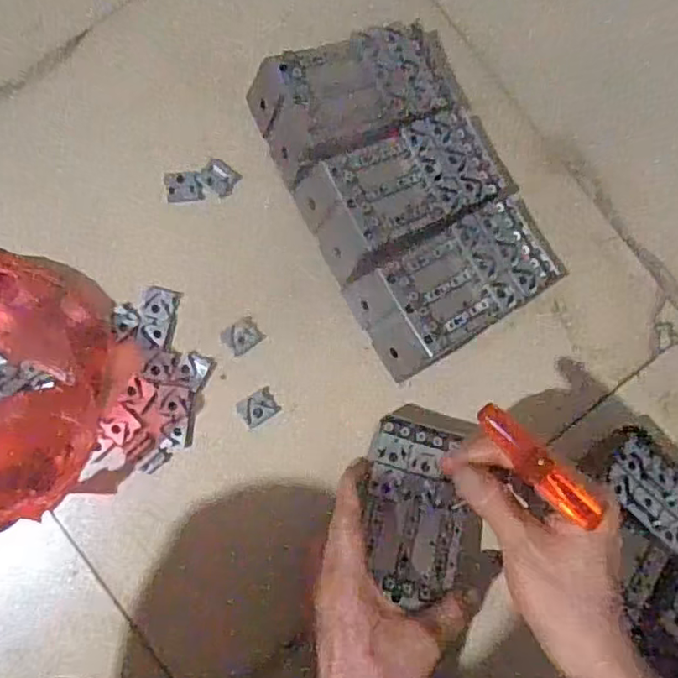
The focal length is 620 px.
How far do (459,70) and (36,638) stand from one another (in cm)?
56.7

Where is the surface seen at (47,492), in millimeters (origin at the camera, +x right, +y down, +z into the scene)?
(-203, 106, 431)

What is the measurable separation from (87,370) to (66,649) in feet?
0.71

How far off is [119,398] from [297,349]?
143mm

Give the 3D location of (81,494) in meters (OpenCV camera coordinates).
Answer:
(-0.198, 0.120, 0.478)

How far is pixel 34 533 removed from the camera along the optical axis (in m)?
0.47

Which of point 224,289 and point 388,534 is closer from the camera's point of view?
point 388,534

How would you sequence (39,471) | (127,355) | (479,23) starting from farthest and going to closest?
(479,23) > (127,355) > (39,471)

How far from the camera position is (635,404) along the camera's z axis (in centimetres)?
50.9

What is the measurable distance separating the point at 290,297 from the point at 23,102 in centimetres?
27.2

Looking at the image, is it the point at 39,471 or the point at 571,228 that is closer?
the point at 39,471

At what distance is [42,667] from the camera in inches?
18.36

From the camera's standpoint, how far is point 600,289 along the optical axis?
515 millimetres

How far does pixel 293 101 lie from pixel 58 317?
0.769 feet

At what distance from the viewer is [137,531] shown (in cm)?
48.4

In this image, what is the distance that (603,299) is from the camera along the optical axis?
51.5cm

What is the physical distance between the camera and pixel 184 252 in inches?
19.76

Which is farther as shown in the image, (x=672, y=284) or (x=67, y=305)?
(x=672, y=284)

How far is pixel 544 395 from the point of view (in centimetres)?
50.2

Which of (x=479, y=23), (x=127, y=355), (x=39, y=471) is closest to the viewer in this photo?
(x=39, y=471)

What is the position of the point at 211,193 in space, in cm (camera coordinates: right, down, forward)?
(-10.4, -11.8, 50.3)

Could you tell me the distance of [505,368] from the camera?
505 millimetres
